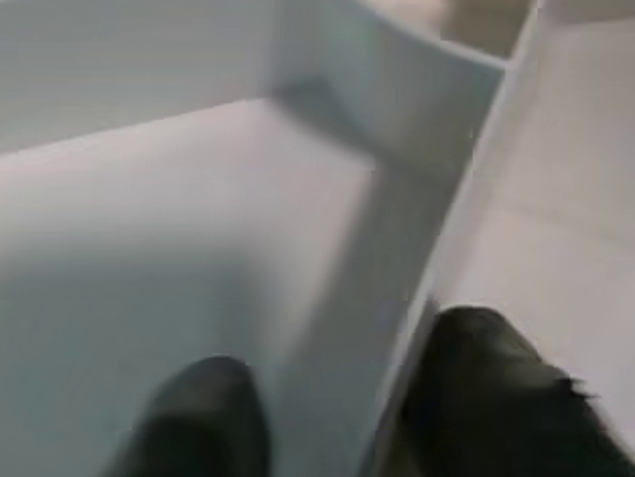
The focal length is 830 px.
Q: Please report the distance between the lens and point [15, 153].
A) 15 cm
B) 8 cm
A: A)
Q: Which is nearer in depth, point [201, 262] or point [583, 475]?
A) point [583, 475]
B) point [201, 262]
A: A)
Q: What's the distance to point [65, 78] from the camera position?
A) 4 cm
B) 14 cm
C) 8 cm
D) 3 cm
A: B)
